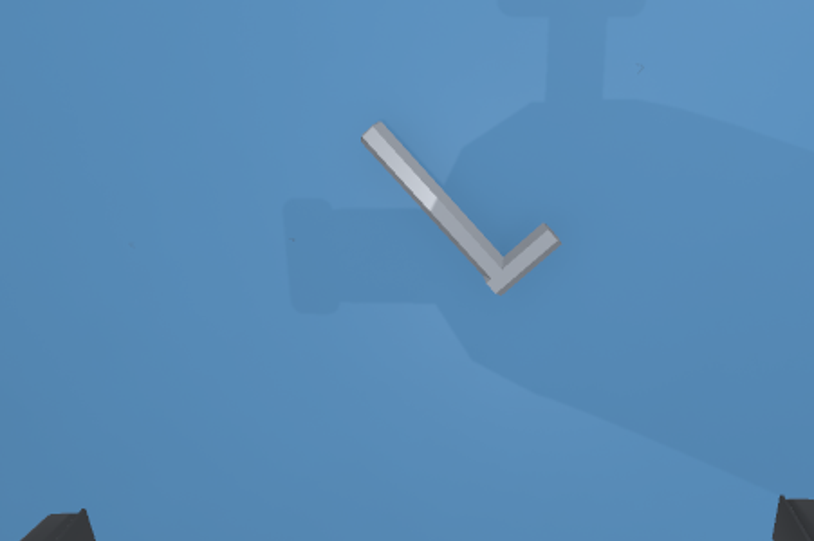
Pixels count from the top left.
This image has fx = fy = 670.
Along the approach direction, how far must the gripper still advance to reach the hex key?
Answer: 11.0cm.
Which way and how far, horizontally and vertically, to line the fingers up with the surface at (610,246)?
Answer: 4.4cm right, 0.7cm up.
In 3D, how far are the fingertips from the surface at (179,397)?
Answer: 15.8cm.
